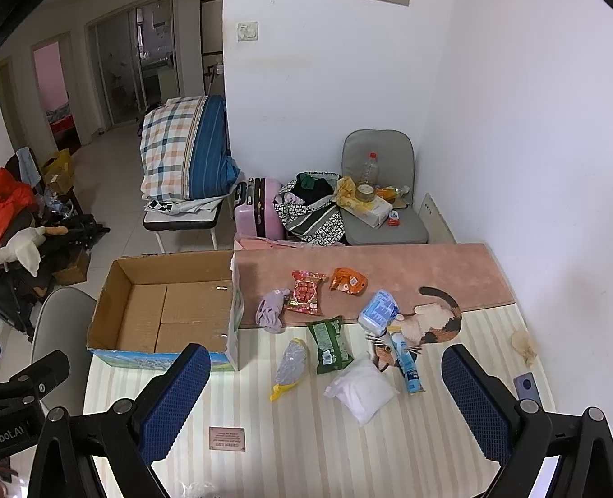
What's the range from the camera to the point at (x=301, y=204) (m)?
Answer: Roughly 1.38 meters.
How far off is the point at (x=354, y=147) from whoever took this picture (m)?
Answer: That's 1.31 meters.
What is the distance between the camera and the point at (x=503, y=114) (m)?
Answer: Roughly 0.66 meters from the viewpoint.
What is the depth value of the point at (x=215, y=190) (m)?
Answer: 1.31 meters.
What depth would a depth sensor at the camera report for the point at (x=254, y=442) (m)?
Answer: I'd estimate 0.44 meters.
Tell me how far into the scene the point at (x=430, y=145) sits, measured from the camera. I need it in m.
Answer: Around 1.20 meters.
What depth does the camera see the point at (x=407, y=101) at (m)?
Answer: The depth is 1.16 meters.
